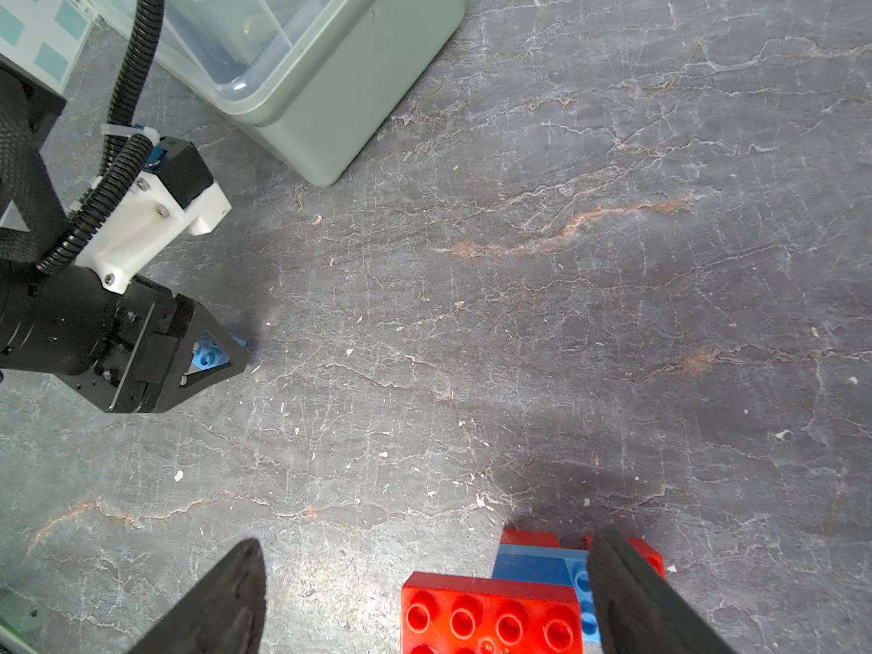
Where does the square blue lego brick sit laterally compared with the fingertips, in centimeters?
5.3 right
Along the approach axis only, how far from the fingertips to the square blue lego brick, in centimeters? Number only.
5.5
